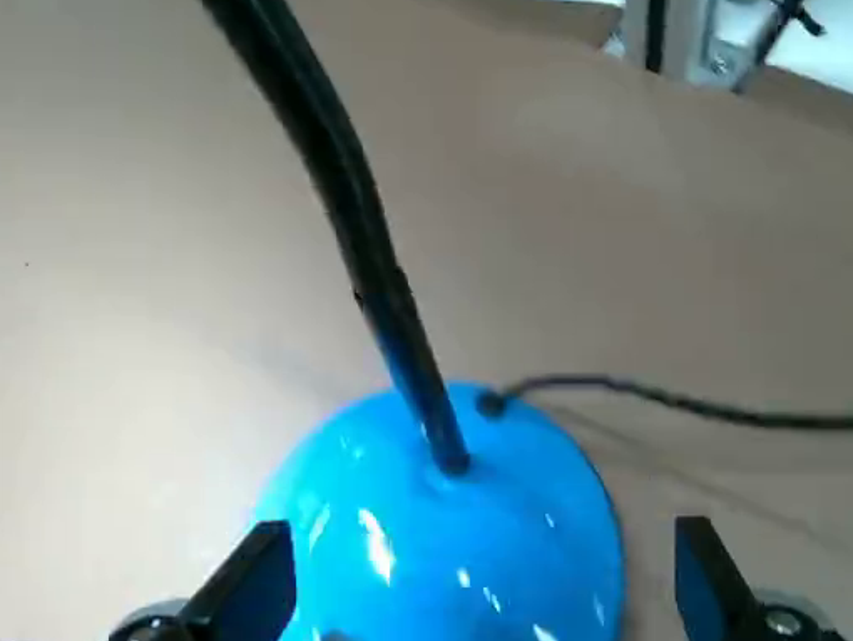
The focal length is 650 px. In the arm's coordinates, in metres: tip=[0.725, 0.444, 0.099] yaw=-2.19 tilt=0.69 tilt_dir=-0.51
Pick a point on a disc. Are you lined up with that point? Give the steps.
Disc: at (449, 541)
Going straight down, the gripper lands at: (522, 574)
Gap right in the picture: about -0.025 m
Gap up in the picture: about 0.011 m
Picture right, in the arm's axes = (cos(yaw), sin(yaw)) = (cos(-2.19), sin(-2.19)) = (-0.580, -0.814)
Picture up, in the arm's axes = (-sin(yaw), cos(yaw)) = (0.814, -0.580)
Move = gap right * picture right + gap up * picture up = -0.025 * (-0.580, -0.814) + 0.011 * (0.814, -0.580) = (0.023, 0.014) m
Goal = tip + move = (0.725, 0.444) + (0.023, 0.014) = (0.748, 0.458) m
Length of the move = sqrt(0.023^2 + 0.014^2) = 0.027 m
Lined up (within 0.02 m)? 0.027 >= 0.02, so no
